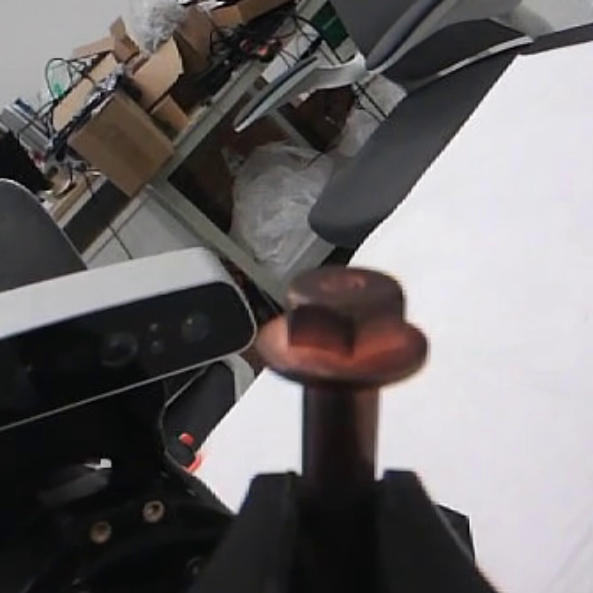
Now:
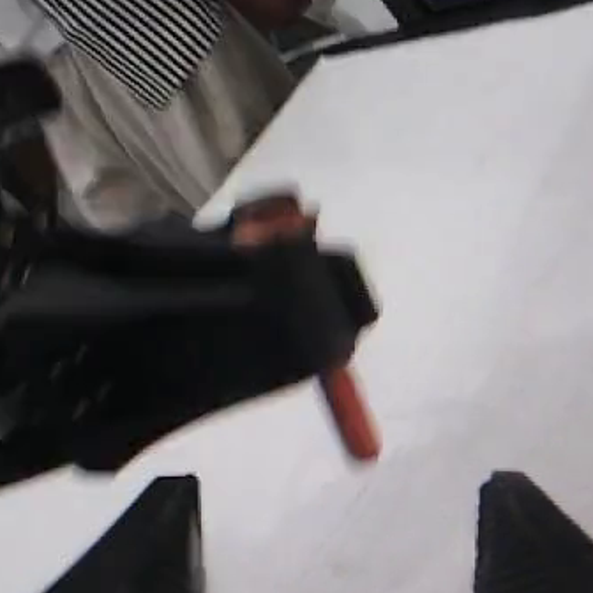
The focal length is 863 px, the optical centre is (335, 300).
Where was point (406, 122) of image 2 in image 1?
out of view
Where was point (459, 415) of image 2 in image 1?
out of view
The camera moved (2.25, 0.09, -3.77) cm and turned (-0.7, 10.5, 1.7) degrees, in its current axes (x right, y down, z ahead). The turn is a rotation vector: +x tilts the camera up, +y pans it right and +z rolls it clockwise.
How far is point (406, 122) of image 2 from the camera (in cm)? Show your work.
In image 1: out of view, so can't triangulate
Estimated depth ~ 62.3 cm
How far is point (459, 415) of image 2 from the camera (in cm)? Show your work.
In image 1: out of view, so can't triangulate
Estimated depth ~ 40.0 cm
